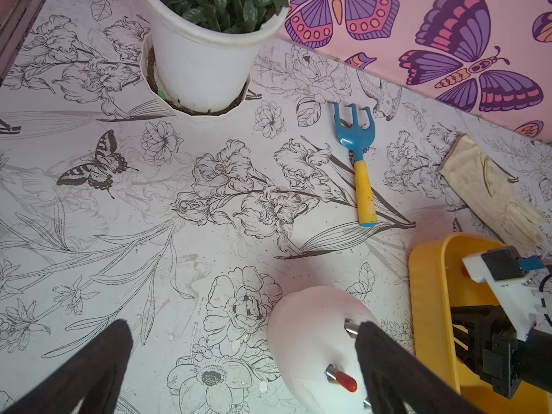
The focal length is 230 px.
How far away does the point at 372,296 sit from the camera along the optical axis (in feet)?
1.244

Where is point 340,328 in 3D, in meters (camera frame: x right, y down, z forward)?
(0.057, 0.105, 0.226)

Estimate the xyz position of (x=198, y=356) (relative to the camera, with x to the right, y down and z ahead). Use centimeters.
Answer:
(-9.3, 16.5, 26.7)

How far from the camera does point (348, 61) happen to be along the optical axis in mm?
510

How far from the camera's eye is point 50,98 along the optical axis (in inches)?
10.29

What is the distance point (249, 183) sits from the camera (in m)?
0.343

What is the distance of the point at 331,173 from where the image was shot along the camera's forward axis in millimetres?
405

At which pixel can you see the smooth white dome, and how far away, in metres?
(312, 333), 0.228 metres

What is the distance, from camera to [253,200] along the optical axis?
33.9 cm

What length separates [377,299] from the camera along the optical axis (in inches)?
15.03

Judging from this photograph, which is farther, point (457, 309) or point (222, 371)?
point (457, 309)

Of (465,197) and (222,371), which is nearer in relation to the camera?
(222,371)

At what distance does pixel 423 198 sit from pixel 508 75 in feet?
1.019

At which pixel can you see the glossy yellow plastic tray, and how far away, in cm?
[426,286], 37.4 cm

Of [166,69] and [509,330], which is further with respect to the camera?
[509,330]

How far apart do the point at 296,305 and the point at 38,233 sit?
0.299 meters

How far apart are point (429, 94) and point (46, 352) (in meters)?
0.792

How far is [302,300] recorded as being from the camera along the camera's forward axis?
259 mm

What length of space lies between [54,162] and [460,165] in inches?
27.34
